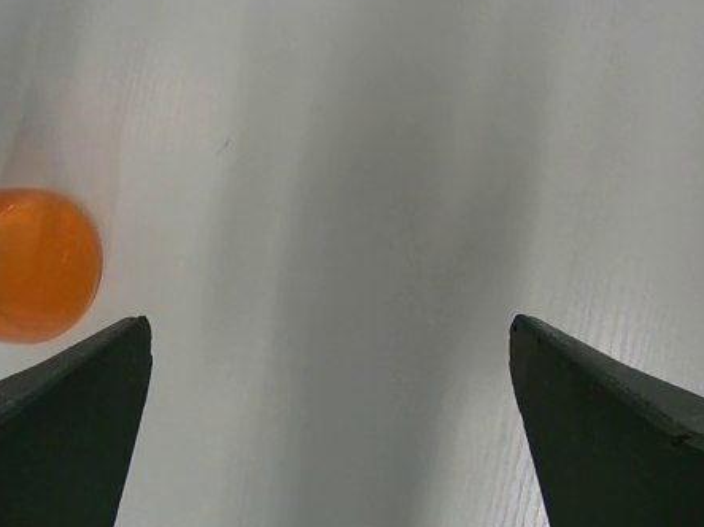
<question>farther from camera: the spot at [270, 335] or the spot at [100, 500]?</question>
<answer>Farther: the spot at [270, 335]</answer>
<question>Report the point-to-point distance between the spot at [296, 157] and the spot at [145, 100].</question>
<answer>Estimated: 9.8 centimetres.</answer>
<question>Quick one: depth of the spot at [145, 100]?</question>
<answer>35.1 centimetres or so.</answer>
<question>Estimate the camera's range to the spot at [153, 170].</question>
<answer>It's roughly 34.7 centimetres from the lens.</answer>
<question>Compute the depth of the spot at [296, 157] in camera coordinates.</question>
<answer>33.0 centimetres.</answer>
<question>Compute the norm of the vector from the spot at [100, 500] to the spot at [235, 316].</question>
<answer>My estimate is 21.9 centimetres.</answer>
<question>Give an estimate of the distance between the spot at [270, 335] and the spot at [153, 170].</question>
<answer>Close to 11.6 centimetres.</answer>
